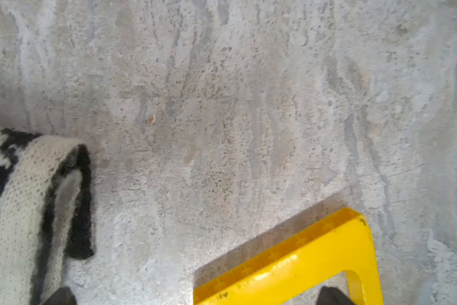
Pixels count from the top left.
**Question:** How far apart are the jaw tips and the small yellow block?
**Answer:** Approx. 8.3 cm.

